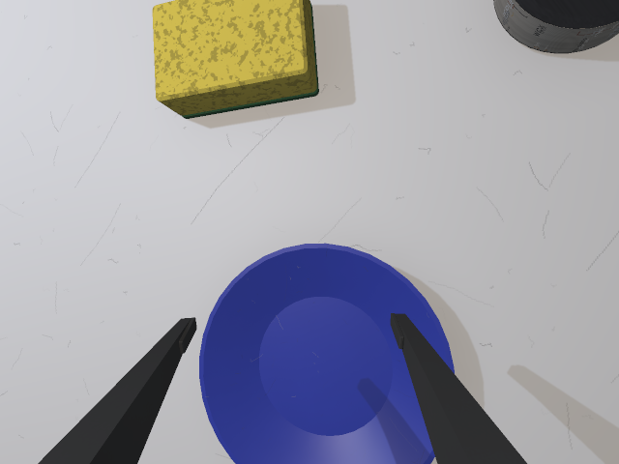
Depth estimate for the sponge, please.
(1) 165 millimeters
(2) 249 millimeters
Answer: 2
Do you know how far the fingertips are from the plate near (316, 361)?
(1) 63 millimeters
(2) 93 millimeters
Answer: 2
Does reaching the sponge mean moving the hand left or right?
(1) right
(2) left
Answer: 2
